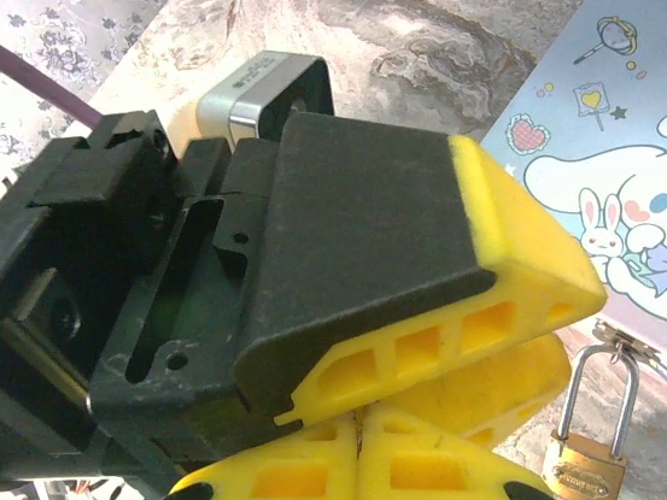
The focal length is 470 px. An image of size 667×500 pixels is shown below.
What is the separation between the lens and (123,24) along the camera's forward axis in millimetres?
537

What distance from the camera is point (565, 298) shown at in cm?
7.8

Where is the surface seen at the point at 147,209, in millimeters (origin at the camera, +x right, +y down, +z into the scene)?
(-32, -7, 82)

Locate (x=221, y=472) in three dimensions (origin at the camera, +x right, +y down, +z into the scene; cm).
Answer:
(-1.6, 3.2, 6.7)

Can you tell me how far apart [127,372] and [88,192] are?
1.10 inches

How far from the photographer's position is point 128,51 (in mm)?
514

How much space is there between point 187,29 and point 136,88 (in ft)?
0.257

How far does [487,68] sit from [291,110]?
8.03 inches

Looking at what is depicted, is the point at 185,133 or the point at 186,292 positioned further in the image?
the point at 185,133

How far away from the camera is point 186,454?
0.073 m

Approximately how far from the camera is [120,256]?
7.9 centimetres

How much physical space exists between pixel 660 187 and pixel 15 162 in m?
0.608

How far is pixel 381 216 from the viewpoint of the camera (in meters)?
0.075

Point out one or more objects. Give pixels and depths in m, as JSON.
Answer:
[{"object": "padlock", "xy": [584, 470], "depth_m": 0.190}]

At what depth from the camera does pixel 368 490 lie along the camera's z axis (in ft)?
0.202

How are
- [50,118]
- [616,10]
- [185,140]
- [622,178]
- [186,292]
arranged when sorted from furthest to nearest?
[50,118]
[616,10]
[622,178]
[185,140]
[186,292]

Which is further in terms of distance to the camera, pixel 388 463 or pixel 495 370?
pixel 495 370

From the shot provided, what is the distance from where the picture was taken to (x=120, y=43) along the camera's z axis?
544 mm
